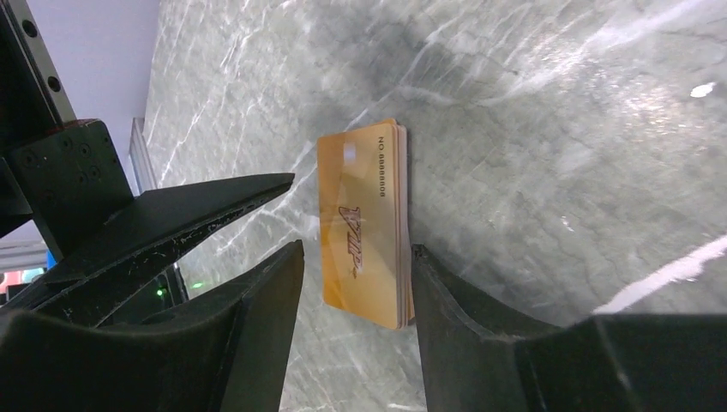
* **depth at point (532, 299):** 11.9 cm
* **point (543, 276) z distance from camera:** 11.6 cm
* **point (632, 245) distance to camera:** 9.8 cm
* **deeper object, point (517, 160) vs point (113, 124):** point (113, 124)
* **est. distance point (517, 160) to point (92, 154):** 17.0 cm
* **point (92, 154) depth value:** 15.7 cm
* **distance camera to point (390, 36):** 15.9 cm
